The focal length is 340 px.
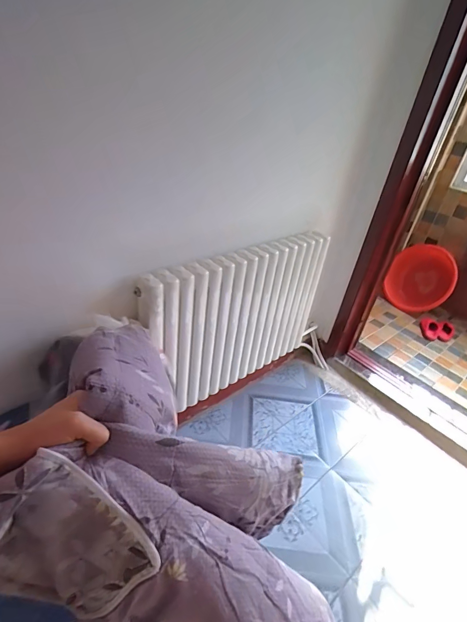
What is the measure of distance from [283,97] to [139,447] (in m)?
1.06

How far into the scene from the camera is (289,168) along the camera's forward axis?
1.47 m

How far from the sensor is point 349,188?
5.625 ft

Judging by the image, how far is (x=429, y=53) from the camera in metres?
1.32

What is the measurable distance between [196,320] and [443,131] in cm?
135.3

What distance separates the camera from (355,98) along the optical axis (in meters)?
1.29

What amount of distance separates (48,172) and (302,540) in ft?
5.06

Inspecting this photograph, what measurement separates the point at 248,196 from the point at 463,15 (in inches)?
39.62

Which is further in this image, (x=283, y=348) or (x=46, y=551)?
(x=283, y=348)

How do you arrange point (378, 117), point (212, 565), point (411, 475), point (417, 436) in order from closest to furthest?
1. point (212, 565)
2. point (378, 117)
3. point (411, 475)
4. point (417, 436)

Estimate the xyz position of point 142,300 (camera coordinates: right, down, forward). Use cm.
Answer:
(-28.9, -3.2, 108.8)

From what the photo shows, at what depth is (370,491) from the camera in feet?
5.12

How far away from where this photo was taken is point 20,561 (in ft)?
1.04

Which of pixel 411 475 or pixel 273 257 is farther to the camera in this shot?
pixel 411 475

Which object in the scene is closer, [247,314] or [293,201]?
[247,314]

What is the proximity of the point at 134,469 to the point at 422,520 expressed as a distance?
5.368 ft

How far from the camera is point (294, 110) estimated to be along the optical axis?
1132 millimetres

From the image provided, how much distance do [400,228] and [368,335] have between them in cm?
90.5

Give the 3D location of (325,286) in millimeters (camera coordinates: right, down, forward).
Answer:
(566, -153, 2118)

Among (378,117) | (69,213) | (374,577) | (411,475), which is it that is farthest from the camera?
(411,475)

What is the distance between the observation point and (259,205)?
1631mm

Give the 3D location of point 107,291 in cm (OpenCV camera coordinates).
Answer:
(-39.7, -6.1, 108.1)

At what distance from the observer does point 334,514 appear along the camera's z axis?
4.817 feet
